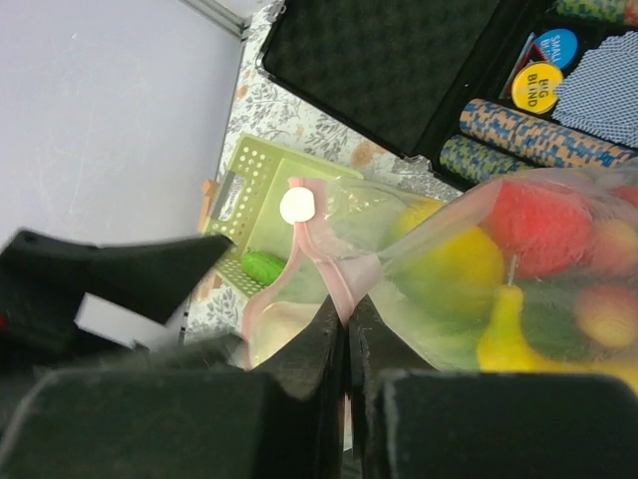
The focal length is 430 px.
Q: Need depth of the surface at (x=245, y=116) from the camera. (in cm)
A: 85.3 centimeters.
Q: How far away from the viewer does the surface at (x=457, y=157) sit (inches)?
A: 17.5 inches.
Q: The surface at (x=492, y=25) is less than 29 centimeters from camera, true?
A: No.
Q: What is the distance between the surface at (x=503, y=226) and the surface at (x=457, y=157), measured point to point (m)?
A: 0.263 meters.
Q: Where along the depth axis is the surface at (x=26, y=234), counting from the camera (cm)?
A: 26.8 centimeters.
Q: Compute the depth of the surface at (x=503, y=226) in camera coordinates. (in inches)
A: 7.9 inches.
